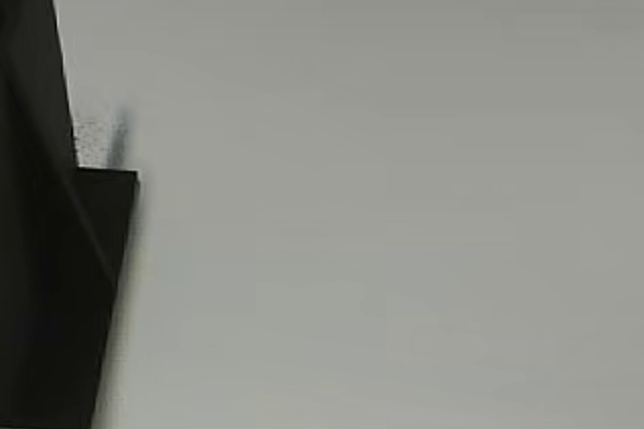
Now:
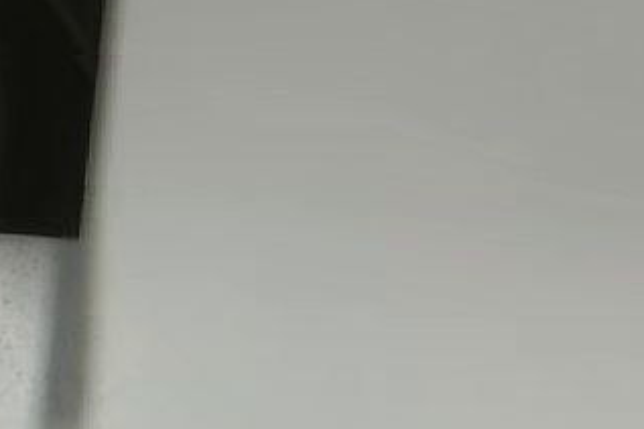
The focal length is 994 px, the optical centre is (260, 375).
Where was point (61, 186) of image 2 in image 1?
[76, 387]
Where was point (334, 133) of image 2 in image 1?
[334, 347]
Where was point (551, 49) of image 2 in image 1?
[528, 284]
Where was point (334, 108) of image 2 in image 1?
[333, 328]
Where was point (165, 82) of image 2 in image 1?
[178, 307]
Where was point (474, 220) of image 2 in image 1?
[472, 420]
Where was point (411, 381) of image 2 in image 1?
out of view
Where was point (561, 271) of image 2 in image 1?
out of view
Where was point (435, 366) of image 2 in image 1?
out of view
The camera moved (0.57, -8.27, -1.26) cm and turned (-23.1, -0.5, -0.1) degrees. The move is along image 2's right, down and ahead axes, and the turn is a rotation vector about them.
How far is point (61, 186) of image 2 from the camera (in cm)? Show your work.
Match in image 1: (76, 387)
Lens distortion: small
With the camera's turn undone = (76, 387) rotated by (23.1, 0.5, 0.1) degrees = (71, -35)
Shift in y = -35 − 186 = -221 px
Pixels from centre = -35 − 375 = -410 px
Depth = (focal length × move down − pixels from centre × move ahead) ÷ shift = (994 × (-8.27) − (-410) × (-1.26)) ÷ (-221) = (-8220.38 − 516.6) ÷ (-221) = -8736.98 ÷ (-221) = 39.5 cm
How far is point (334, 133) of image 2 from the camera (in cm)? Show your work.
Match in image 1: (334, 347)
Lens distortion: small
With the camera's turn undone = (334, 347) rotated by (23.1, 0.5, 0.1) degrees = (351, -83)
Shift in y = -83 − 133 = -216 px
Pixels from centre = -83 − 375 = -458 px
Depth = (focal length × move down − pixels from centre × move ahead) ÷ shift = (994 × (-8.27) − (-458) × (-1.26)) ÷ (-216) = (-8220.38 − 577.08) ÷ (-216) = -8797.46 ÷ (-216) = 40.7 cm
